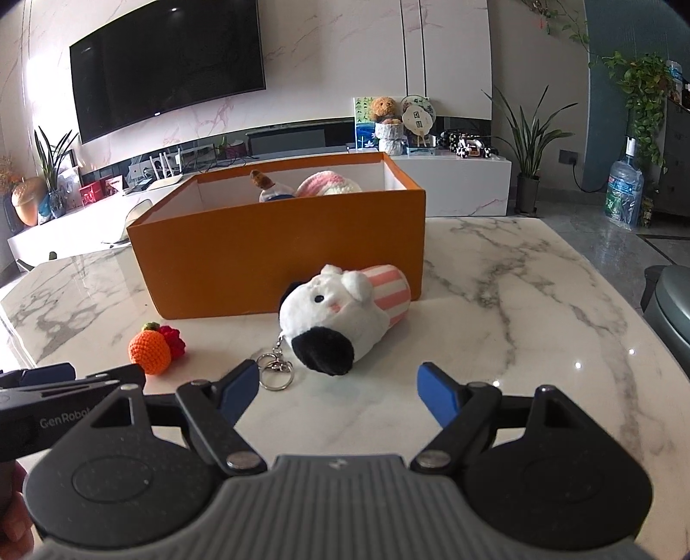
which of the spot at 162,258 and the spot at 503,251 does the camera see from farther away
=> The spot at 503,251.
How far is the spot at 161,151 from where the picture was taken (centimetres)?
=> 155.7 cm.
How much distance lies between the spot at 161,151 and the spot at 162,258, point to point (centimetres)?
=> 172.5 cm.
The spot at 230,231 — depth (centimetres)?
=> 28.1 cm.
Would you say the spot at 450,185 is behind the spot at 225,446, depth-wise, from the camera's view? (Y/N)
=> Y.
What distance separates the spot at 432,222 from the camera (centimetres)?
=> 50.3 cm.
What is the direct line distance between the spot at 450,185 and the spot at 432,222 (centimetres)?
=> 111.5 cm.
